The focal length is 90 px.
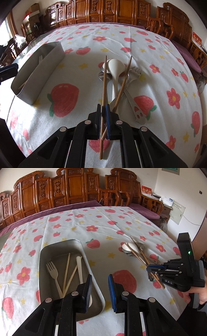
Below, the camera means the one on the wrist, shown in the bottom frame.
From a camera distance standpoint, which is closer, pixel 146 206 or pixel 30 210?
pixel 30 210

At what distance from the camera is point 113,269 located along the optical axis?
24.7cm

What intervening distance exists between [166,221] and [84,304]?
1.998 m

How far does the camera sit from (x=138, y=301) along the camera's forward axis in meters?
0.065

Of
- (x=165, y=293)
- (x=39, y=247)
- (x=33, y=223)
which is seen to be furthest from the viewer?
(x=33, y=223)

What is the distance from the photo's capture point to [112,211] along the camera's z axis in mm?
579

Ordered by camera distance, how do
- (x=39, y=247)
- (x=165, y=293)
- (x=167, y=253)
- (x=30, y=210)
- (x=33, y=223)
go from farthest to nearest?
(x=30, y=210), (x=33, y=223), (x=167, y=253), (x=39, y=247), (x=165, y=293)

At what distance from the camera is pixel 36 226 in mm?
390

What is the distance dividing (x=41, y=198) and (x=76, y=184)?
20.25 inches

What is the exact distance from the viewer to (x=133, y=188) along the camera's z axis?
3.885ft

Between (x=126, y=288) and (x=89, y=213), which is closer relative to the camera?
(x=126, y=288)

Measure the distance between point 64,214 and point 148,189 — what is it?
1.698 meters

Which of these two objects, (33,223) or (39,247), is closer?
(39,247)

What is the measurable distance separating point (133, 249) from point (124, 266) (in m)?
0.069

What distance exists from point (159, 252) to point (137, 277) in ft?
0.595

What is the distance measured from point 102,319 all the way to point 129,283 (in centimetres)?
11.9

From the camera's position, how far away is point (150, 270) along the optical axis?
0.227 metres

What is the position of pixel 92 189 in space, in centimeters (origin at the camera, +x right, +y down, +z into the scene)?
(-15.2, -90.3, 101.5)

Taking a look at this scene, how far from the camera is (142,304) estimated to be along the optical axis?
63 mm

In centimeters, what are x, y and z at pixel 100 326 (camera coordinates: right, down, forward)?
(-0.4, 16.1, 13.8)

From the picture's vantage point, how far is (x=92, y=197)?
1.085 metres

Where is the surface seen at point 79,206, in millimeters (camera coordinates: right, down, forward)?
(-293, -565, 937)

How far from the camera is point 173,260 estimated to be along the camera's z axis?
199 millimetres
